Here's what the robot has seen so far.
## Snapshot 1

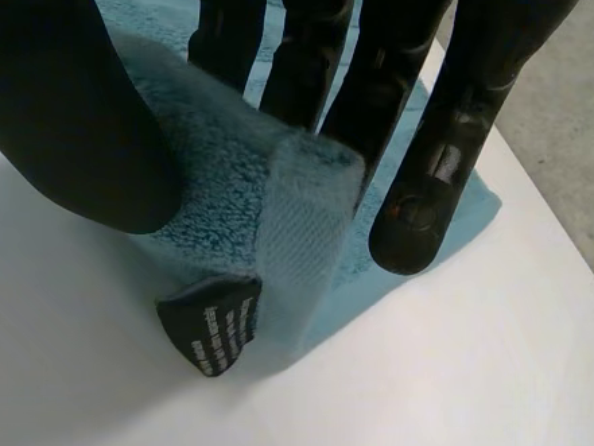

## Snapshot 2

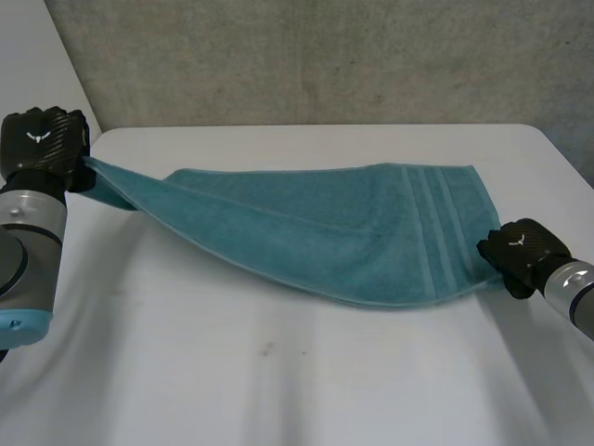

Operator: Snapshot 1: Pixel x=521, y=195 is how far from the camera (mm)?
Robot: 575
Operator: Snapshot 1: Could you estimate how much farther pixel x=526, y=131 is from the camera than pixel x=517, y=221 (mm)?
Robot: 86
